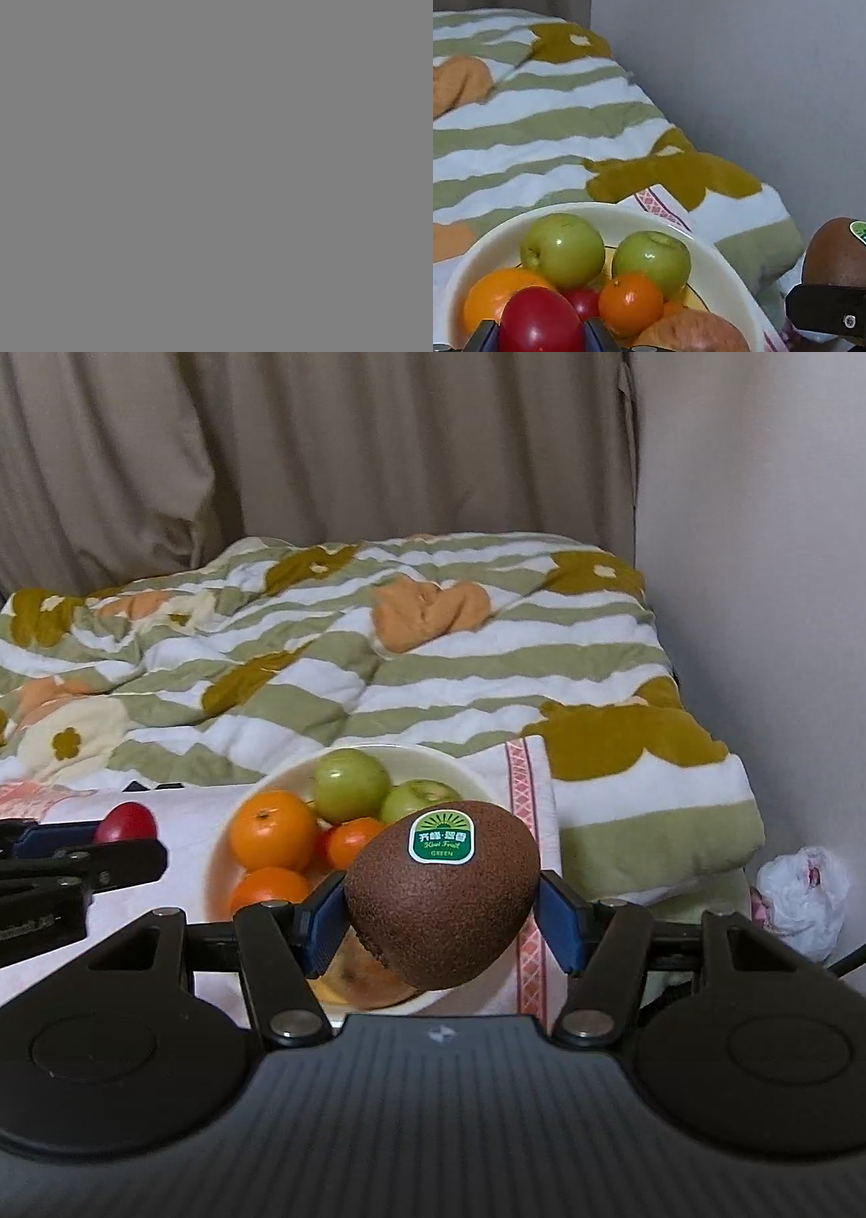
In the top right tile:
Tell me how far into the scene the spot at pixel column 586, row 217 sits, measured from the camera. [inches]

I'd estimate 13.2 in.

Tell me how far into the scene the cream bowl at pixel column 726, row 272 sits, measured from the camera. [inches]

I'd estimate 12.7 in.

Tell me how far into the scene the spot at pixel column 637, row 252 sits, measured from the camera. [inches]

I'd estimate 11.5 in.

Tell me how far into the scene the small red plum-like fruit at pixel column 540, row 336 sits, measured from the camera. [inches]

I'd estimate 5.2 in.

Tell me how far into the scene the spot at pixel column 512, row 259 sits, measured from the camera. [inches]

I'd estimate 11.9 in.

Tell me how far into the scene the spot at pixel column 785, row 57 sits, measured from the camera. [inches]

I'd estimate 31.6 in.

